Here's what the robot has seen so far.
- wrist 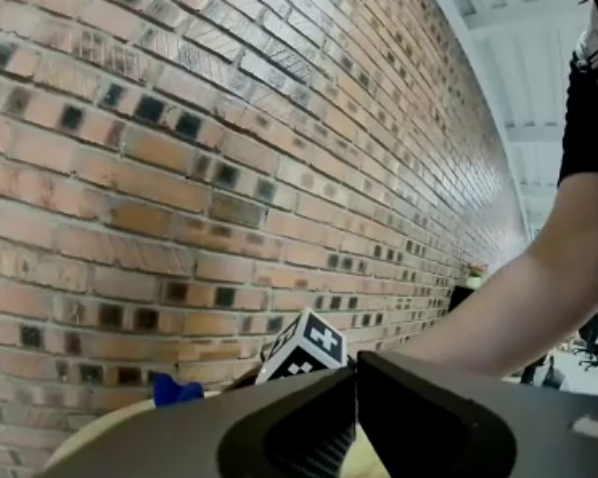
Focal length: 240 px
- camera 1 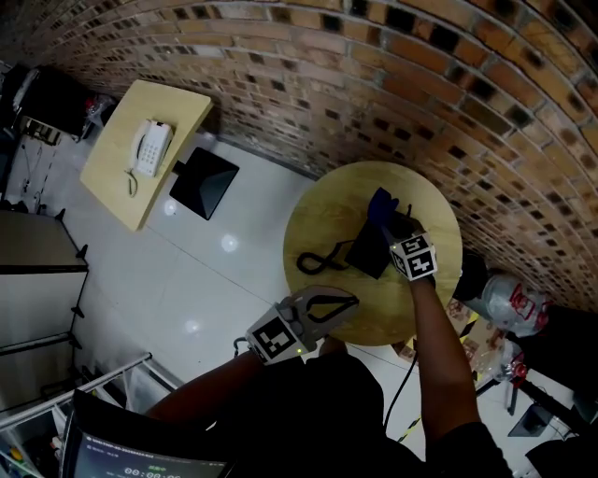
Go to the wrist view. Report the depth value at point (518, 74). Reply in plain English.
That's 1357 millimetres.
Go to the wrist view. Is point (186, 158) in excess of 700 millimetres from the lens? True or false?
False
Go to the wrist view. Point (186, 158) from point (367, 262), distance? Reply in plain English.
approx 611 millimetres
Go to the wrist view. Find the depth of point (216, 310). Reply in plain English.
508 millimetres from the camera.
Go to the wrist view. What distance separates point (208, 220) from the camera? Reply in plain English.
It's roughly 482 millimetres from the lens.
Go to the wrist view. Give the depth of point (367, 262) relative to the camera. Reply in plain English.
797 millimetres, roughly.
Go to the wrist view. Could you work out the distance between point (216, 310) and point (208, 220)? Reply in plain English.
roughly 186 millimetres
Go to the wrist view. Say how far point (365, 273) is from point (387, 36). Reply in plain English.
~911 millimetres
